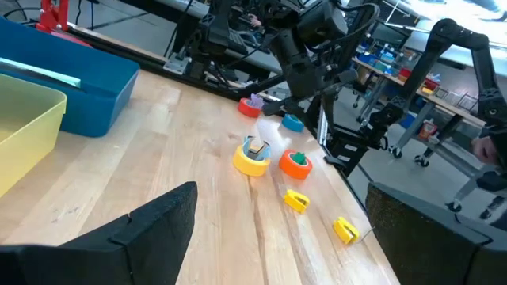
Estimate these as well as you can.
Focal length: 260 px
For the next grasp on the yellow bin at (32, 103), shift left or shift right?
left

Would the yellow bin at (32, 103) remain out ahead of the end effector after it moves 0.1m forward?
Yep

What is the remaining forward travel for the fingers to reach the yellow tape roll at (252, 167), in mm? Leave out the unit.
292

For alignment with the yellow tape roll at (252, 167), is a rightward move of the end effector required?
Nope

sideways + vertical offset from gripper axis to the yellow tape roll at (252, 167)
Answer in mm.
17 left and 124 down

